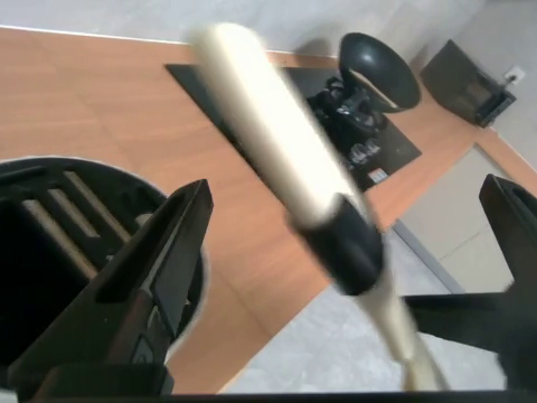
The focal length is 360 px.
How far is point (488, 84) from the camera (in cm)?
160.8
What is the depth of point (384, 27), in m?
1.33
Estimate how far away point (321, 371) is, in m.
1.41
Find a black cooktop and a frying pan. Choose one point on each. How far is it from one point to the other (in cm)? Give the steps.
Black cooktop: at (397, 151), depth ≈ 102.7 cm
Frying pan: at (375, 71), depth ≈ 103.3 cm
Gap across the image ≈ 24.0 cm
Depth gap = 103.3 - 102.7 = 0.6 cm
Total distance = √(gap across the image² + depth gap²) = √(24.0² + 0.6²) = 24.0 cm
